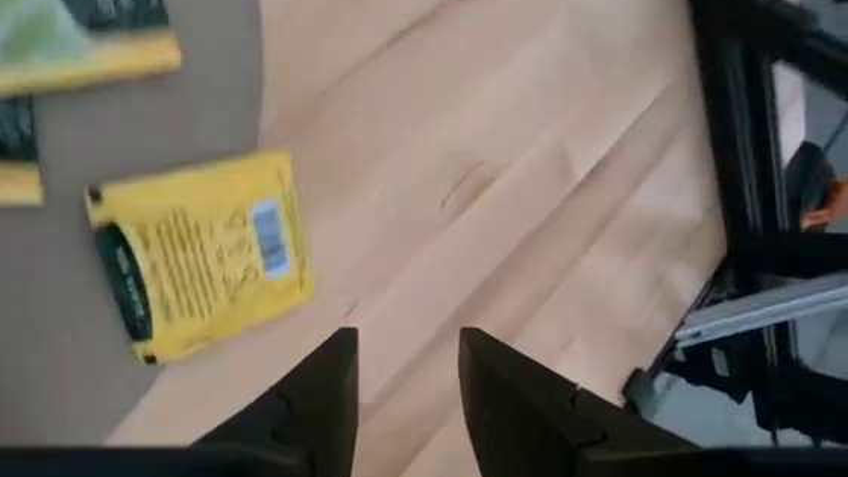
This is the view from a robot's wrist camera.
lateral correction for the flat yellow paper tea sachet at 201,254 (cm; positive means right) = -7
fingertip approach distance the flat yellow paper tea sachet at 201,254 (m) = 0.07
